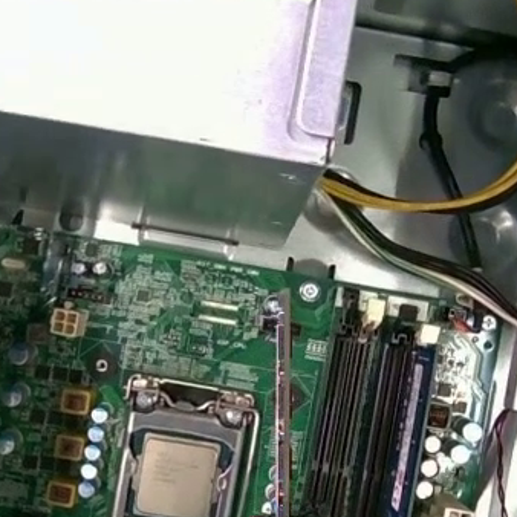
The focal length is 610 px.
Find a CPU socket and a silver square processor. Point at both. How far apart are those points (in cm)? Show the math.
CPU socket: at (185, 429), depth ~ 23.7 cm
Silver square processor: at (176, 471), depth ~ 23.7 cm
Gap in the image plane ~ 1.7 cm
Depth gap = 23.7 - 23.7 = 0.0 cm
Distance = sqrt(gap in the image plane**2 + depth gap**2) = sqrt(1.7**2 + 0.0**2) = 1.7 cm
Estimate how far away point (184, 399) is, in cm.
24.0
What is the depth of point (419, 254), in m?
0.242
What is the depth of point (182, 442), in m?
0.237
